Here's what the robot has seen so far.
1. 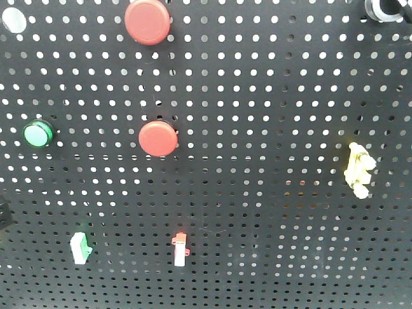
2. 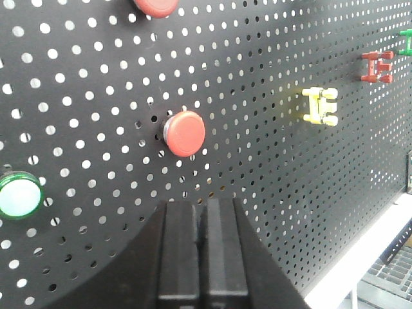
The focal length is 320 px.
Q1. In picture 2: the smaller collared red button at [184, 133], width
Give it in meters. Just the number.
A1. 0.036

